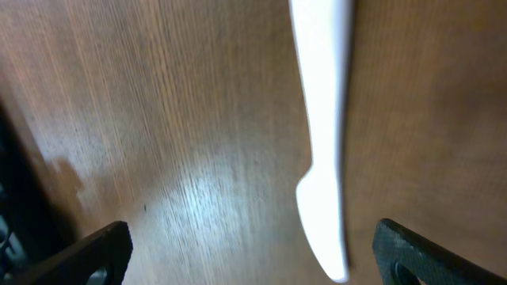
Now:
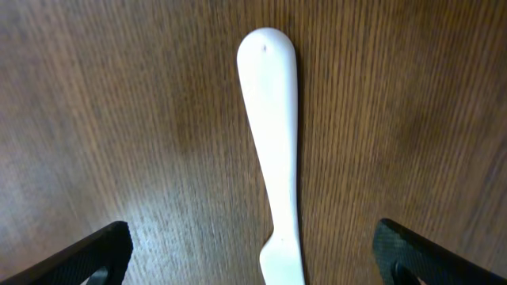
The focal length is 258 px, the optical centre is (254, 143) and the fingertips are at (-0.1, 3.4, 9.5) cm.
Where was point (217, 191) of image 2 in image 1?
[263, 119]
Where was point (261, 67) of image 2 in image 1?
out of view
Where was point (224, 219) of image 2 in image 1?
[267, 148]
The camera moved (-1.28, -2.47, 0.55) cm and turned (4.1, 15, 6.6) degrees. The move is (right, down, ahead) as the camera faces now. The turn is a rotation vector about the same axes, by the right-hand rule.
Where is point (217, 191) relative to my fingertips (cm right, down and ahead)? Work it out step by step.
Same point in image 1: (263, 119)
Lens distortion: small
Without the rotation = (263, 119) rotated by (-4.1, -15, -6.6) degrees = (193, 140)
Parallax in y = 140 - 191 = -51 px
Pixels from centre = 140 - 143 = -3 px
Depth = (focal length · move down - pixels from centre · move ahead) / parallax = (258 · (-2.47) - (-3) · 0.55) / (-51) = (-637.26 - (-1.65)) / (-51) = -635.61 / (-51) = 12.5 cm
Right of the camera = (x - centre x) · depth / focal length = (217 - 254) · 12.5 / 258 = -1.8 cm
Down from the camera = (y - centre y) · depth / focal length = (191 - 143) · 12.5 / 258 = 2.3 cm
From the fingertips = (right, down, depth) - fingertips = (-1.8, 2.3, 12.5) - (-0.1, 3.4, 9.5) = (-1.7, -1.1, 3.0) cm
Would closing now pinch that exact spot? no
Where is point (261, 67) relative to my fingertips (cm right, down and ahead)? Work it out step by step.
Same point in image 1: out of view, so can't triangulate
Depth by eye ≈ 9.5 cm
Right of the camera = (x - centre x) · depth / focal length = (261 - 254) · 9.5 / 258 = 0.3 cm
Down from the camera = (y - centre y) · depth / focal length = (67 - 143) · 9.5 / 258 = -2.8 cm
From the fingertips = (right, down, depth) - fingertips = (0.3, -2.8, 9.5) - (-0.1, 3.4, 9.5) = (0.4, -6.2, 0.0) cm
Would closing now pinch that exact spot? no
